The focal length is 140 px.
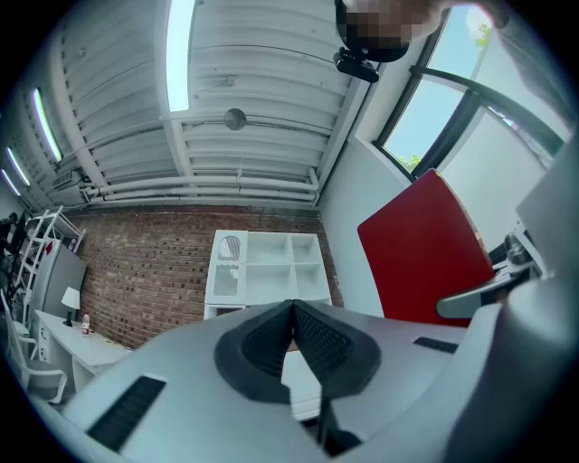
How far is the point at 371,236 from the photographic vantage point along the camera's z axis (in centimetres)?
22.9

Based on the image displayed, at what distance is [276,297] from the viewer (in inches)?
46.29

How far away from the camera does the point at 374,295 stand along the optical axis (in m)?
0.996

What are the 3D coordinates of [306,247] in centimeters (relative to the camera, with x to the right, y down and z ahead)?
(18.1, 17.3, 151.8)

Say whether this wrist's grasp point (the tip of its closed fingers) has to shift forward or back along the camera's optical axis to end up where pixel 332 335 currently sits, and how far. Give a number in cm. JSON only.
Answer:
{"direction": "back", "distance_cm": 4.6}

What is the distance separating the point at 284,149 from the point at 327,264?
1.517 metres

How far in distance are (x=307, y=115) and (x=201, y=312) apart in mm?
2248

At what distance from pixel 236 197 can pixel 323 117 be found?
140.9cm

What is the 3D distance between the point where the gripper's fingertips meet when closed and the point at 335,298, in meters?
1.507

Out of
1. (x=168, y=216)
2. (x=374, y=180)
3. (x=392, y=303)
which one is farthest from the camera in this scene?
(x=168, y=216)

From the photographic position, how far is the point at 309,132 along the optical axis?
139.7cm

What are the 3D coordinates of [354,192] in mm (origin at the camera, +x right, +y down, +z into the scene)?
(647, -404, 1279)

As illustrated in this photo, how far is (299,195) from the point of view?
5.531 ft

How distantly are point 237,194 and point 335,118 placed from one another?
1490 millimetres

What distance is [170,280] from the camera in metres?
1.069

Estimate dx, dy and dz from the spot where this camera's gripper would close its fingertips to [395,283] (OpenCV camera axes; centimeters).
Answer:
(15.8, 2.8, 6.6)

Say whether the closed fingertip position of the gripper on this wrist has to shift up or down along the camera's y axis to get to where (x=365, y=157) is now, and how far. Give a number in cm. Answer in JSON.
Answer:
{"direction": "up", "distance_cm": 72.9}

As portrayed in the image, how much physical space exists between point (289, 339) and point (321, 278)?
116.4 cm

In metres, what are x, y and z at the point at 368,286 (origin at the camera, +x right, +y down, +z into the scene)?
(0.697, 0.483, 1.070)

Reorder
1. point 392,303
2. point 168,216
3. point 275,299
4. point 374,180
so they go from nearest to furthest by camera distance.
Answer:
point 392,303, point 374,180, point 275,299, point 168,216

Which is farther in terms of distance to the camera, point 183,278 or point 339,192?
point 339,192

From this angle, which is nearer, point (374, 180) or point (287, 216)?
point (374, 180)

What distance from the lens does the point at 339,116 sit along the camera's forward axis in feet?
3.864

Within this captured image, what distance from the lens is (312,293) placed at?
126.8 centimetres

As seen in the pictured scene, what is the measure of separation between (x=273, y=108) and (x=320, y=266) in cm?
166.6

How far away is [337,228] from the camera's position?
156.6 centimetres
